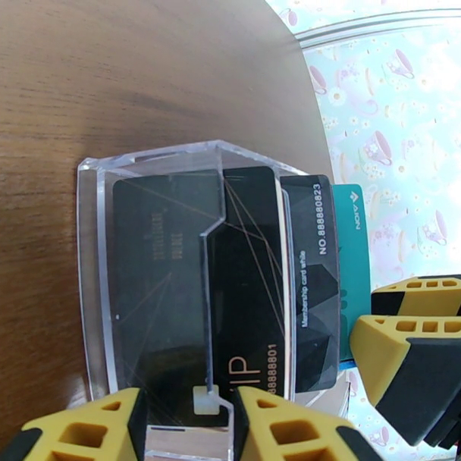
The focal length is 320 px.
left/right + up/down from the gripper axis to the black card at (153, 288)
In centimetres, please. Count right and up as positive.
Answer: (-1.3, 2.9)
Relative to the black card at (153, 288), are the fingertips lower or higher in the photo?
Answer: lower
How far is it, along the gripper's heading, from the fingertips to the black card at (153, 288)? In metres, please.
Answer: 0.017
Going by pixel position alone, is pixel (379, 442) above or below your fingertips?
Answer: below
